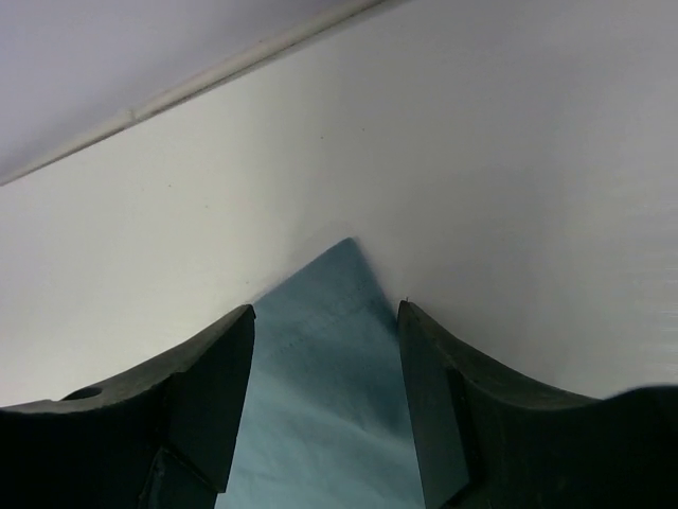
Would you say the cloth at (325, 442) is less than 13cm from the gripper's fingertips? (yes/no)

yes

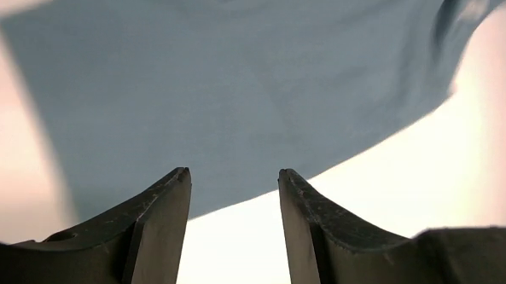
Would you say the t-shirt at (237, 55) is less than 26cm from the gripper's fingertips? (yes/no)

yes

